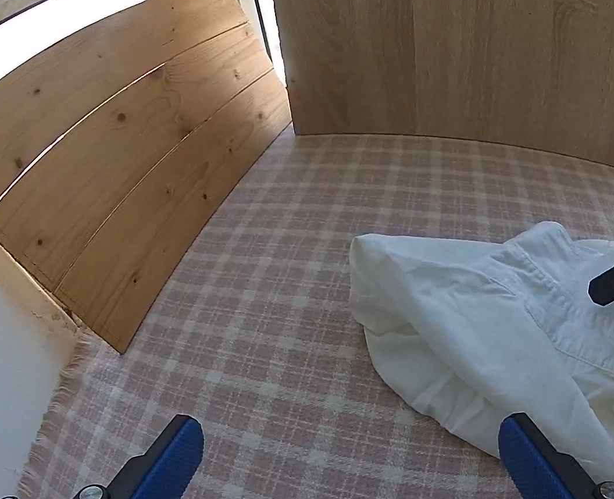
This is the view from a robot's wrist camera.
Looking at the spot at (303, 363) and the spot at (418, 253), the camera sits closer to the spot at (418, 253).
In camera coordinates, the spot at (281, 311) has a depth of 29.8 centimetres.
Measured from the camera, the spot at (307, 161) is 46.4 centimetres away.
Comparing the spot at (445, 22) with the spot at (416, 430), the nearer to the camera is the spot at (416, 430).
